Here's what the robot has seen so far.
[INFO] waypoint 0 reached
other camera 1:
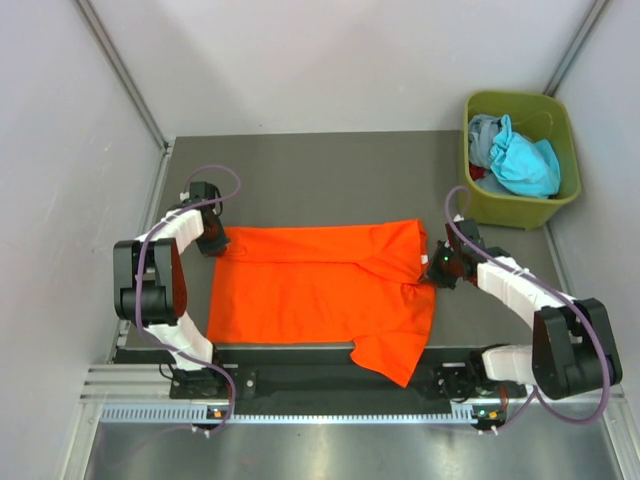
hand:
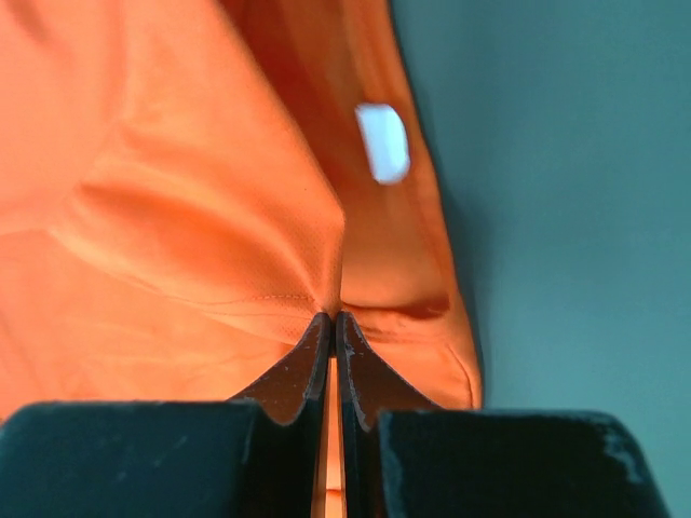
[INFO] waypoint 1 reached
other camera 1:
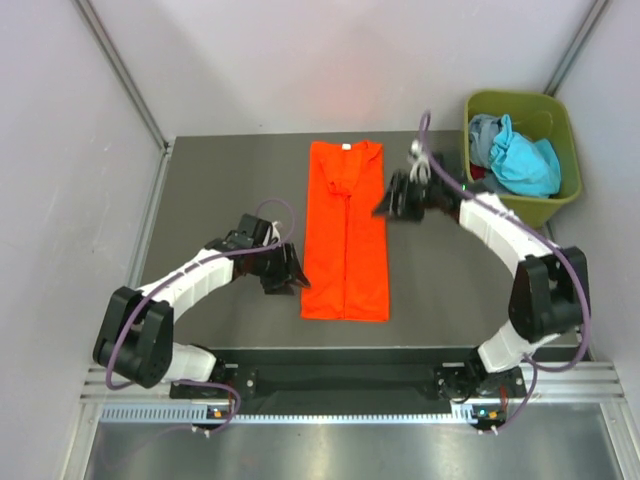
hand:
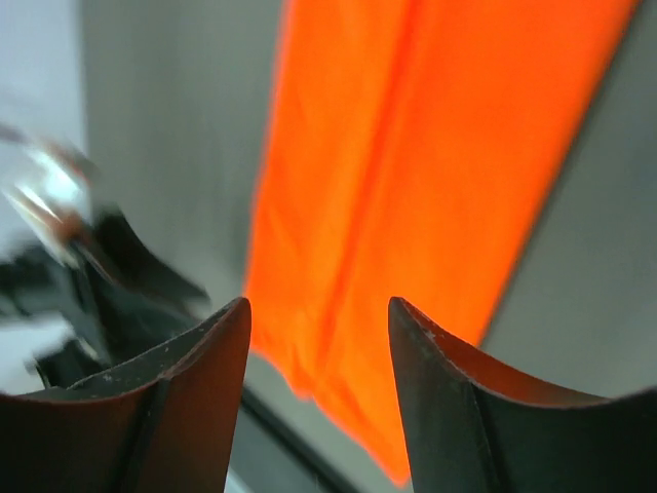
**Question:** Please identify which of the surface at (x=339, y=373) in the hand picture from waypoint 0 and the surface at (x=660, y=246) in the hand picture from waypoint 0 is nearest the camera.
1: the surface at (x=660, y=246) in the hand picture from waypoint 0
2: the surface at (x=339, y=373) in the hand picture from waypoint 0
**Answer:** 2

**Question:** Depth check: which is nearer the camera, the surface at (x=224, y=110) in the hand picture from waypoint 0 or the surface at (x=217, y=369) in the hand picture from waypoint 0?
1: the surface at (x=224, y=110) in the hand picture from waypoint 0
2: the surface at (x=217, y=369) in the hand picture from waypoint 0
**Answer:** 1

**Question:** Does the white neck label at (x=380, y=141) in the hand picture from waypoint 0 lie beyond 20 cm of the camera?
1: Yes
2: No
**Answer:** 2

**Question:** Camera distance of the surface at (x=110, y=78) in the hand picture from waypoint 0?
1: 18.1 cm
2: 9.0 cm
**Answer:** 1

